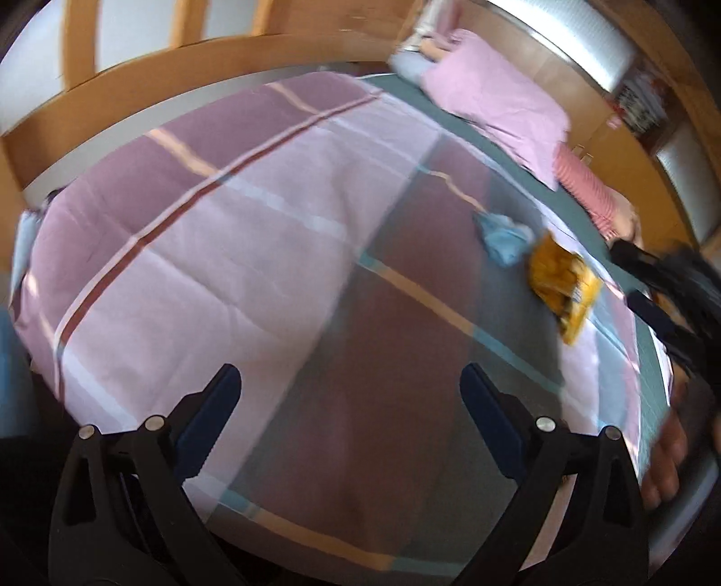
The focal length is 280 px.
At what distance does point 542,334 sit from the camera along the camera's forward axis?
269 millimetres

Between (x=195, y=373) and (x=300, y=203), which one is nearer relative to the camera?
(x=195, y=373)

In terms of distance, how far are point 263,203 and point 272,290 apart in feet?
0.275

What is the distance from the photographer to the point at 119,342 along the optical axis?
0.424 ft

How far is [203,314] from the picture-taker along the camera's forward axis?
0.161m

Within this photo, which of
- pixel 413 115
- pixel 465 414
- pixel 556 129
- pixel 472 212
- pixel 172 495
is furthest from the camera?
pixel 556 129

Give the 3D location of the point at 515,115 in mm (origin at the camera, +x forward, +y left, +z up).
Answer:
(556, -467, 490)

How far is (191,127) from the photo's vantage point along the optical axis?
0.755ft

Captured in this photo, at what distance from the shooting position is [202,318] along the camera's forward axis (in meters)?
0.159

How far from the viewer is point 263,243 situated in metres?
0.202

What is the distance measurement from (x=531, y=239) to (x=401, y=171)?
0.602ft

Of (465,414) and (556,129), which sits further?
(556,129)

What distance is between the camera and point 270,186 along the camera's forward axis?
0.234 m

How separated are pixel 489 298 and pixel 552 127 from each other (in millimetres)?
801

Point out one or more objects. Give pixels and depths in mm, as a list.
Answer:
- bedspread [203, 253]: 181 mm

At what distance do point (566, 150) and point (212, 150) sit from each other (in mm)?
1068

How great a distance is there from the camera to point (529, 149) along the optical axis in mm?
561

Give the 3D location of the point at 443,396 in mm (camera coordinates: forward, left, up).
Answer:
(189, -71, -80)
